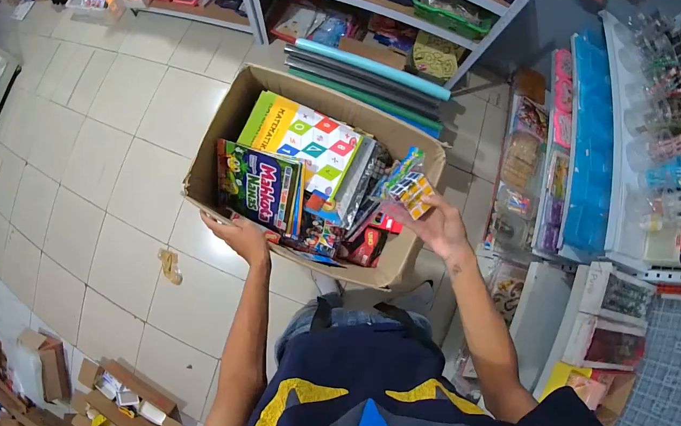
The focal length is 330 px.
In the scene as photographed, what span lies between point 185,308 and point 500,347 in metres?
1.315

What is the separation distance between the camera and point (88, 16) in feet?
4.205

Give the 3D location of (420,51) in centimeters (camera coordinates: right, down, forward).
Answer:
(35.6, -70.3, 129.8)

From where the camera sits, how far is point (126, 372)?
1.215 meters

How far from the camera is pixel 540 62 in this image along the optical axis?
124.4cm

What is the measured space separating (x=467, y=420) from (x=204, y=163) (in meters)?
0.627

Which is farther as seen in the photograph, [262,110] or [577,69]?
[577,69]

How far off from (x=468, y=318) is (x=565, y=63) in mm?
1165

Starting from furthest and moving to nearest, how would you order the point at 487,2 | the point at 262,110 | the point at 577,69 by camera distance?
the point at 577,69 > the point at 487,2 > the point at 262,110

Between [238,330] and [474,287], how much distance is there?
1.172 ft

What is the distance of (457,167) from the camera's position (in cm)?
148.6

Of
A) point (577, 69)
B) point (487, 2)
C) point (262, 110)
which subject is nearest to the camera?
point (262, 110)

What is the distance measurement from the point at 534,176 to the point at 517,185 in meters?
0.093

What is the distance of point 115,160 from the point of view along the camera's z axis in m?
1.319

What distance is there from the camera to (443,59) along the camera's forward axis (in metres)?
1.255

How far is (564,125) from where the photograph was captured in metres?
1.018

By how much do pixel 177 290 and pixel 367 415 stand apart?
1.276 meters

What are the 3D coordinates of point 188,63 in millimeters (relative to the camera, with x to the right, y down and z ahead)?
(-752, -725, 1390)

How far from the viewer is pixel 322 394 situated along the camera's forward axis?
32.1 cm

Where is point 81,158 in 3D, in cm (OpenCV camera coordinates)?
(-133.0, -25.6, 130.5)

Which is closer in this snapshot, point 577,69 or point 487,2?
point 487,2

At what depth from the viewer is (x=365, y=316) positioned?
0.594 metres
